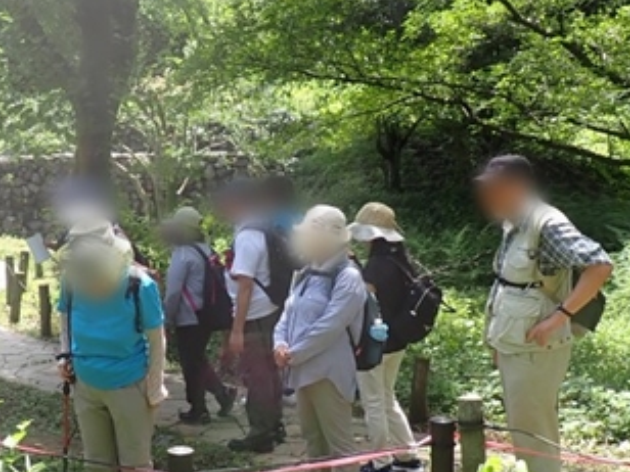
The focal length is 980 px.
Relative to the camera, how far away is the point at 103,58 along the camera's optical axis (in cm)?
1016

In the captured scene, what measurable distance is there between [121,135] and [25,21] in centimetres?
931

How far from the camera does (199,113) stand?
48.6 feet

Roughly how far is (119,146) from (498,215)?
50.8 ft

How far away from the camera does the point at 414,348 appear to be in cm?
908

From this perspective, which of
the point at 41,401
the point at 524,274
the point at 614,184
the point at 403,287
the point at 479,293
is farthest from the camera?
the point at 614,184

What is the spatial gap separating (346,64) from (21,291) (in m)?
5.49

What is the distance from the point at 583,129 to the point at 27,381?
5.36 m

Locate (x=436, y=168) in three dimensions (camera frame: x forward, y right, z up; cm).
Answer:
(1628, 192, 106)

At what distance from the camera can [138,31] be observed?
11.4m

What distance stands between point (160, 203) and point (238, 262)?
10.9 meters

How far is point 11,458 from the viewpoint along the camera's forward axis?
5071 millimetres

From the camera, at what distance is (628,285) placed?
11.5 m

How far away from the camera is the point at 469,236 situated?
14.5m

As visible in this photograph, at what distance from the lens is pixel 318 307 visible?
4944 millimetres

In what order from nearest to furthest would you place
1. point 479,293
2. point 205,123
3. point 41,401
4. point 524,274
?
1. point 524,274
2. point 41,401
3. point 479,293
4. point 205,123

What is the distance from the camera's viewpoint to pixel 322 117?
33.9 ft

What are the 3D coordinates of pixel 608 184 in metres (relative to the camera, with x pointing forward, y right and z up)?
(15.71, 4.42, 0.75)

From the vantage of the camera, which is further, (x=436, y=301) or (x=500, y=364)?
(x=436, y=301)

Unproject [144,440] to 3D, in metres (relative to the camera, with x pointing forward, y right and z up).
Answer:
(4.93, -0.87, -1.05)

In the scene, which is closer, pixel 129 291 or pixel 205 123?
pixel 129 291

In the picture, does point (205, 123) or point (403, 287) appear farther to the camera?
point (205, 123)

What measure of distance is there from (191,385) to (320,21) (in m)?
3.22
